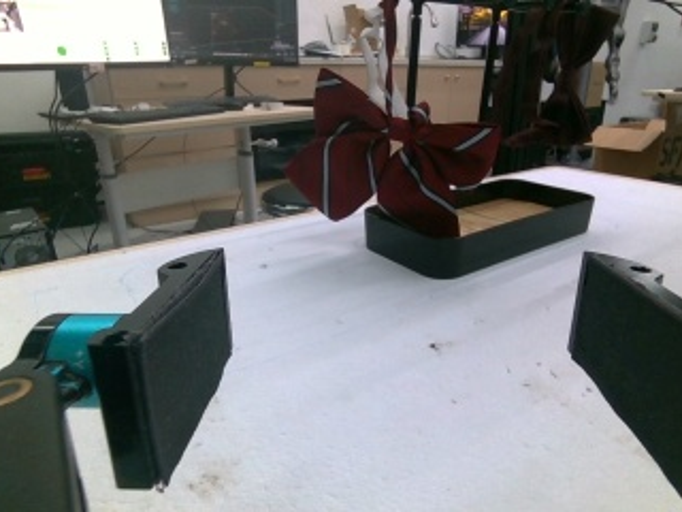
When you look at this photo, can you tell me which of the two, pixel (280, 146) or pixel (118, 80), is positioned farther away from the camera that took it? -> pixel (280, 146)
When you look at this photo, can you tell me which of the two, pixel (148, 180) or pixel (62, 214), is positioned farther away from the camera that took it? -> pixel (62, 214)
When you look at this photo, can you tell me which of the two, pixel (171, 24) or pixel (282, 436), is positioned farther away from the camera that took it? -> pixel (171, 24)
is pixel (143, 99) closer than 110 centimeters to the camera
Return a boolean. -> false
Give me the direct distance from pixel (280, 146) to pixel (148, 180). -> 107 centimeters
